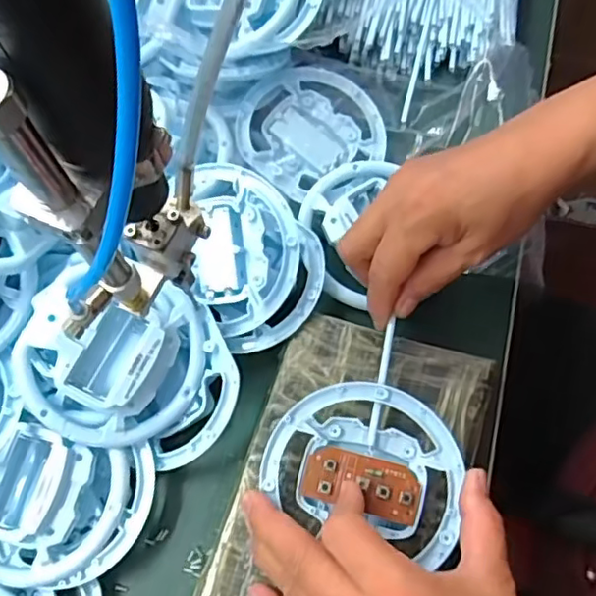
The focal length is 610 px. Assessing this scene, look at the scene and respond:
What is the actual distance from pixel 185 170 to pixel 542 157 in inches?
7.06

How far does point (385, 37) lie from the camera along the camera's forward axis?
474mm

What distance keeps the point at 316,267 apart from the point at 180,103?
0.478 feet

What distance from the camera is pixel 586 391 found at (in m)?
0.567

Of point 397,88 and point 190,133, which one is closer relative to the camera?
point 190,133

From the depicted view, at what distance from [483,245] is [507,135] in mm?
61

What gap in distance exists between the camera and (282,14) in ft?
1.374

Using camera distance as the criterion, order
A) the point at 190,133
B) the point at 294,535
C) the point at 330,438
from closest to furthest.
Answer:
the point at 190,133
the point at 294,535
the point at 330,438

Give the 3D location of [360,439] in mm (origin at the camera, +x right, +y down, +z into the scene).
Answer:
(35, 79, 343)

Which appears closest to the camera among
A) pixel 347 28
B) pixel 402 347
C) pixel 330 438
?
pixel 330 438

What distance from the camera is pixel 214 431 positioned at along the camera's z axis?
1.140 ft

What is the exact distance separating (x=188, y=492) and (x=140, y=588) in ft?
0.190

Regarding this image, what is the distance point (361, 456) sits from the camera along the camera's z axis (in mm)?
329

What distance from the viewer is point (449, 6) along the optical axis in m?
0.466

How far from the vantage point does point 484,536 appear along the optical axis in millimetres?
288

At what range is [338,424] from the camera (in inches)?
13.55

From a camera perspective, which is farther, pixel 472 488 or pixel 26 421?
pixel 26 421

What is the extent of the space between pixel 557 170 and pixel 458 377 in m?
0.128

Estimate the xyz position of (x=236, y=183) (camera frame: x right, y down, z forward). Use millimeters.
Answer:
(-38, -71, 377)

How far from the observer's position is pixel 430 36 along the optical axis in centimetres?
47.9

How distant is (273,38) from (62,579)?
1.183 ft

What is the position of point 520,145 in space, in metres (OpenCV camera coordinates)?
(0.114, -0.078, 0.320)

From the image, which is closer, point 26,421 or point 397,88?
point 26,421
